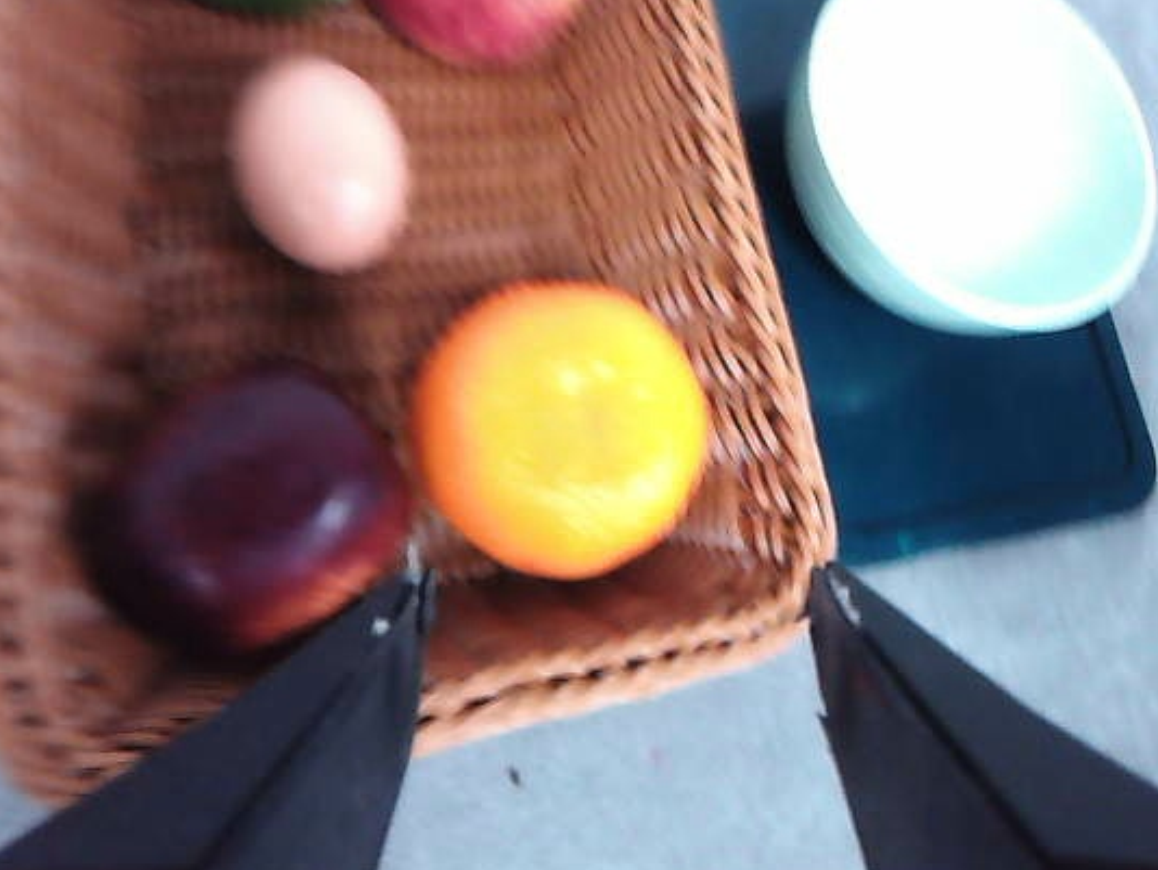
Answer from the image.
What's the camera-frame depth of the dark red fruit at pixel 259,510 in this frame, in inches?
8.3

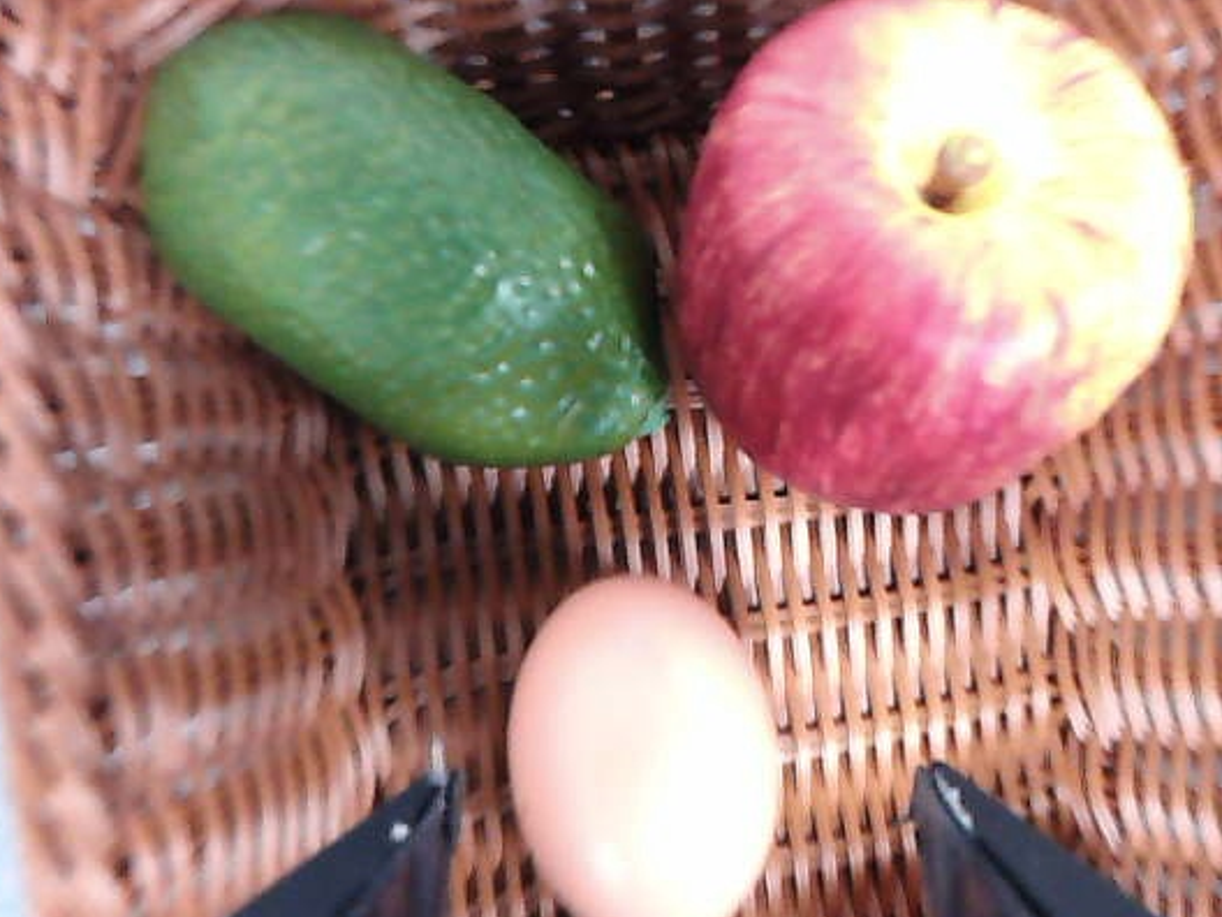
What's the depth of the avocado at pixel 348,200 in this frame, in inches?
5.5

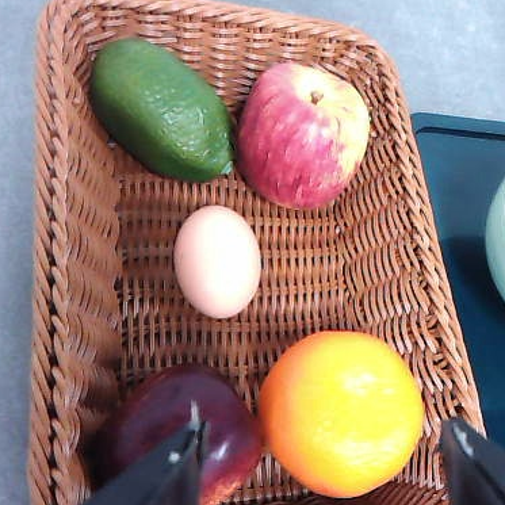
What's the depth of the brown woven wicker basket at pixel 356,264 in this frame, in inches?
14.3

